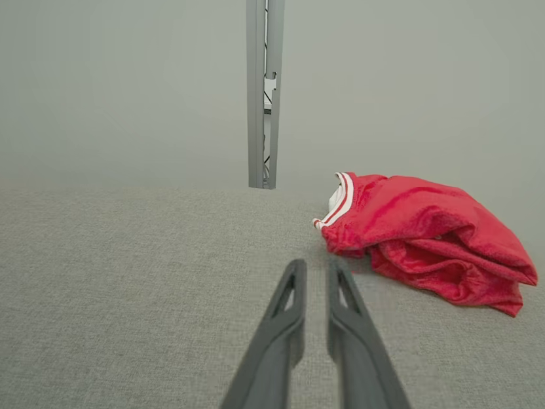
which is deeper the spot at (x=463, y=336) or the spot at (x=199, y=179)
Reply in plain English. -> Ranking the spot at (x=463, y=336) and the spot at (x=199, y=179) by depth, the farther comes out as the spot at (x=199, y=179).
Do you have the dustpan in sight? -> no
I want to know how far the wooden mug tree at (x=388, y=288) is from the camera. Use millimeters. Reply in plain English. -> There isn't a wooden mug tree in this view.
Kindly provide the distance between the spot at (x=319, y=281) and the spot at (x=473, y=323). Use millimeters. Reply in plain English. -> The actual distance between the spot at (x=319, y=281) and the spot at (x=473, y=323) is close to 138 mm.
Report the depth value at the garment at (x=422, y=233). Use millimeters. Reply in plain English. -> Looking through the camera, the garment at (x=422, y=233) is about 277 mm away.
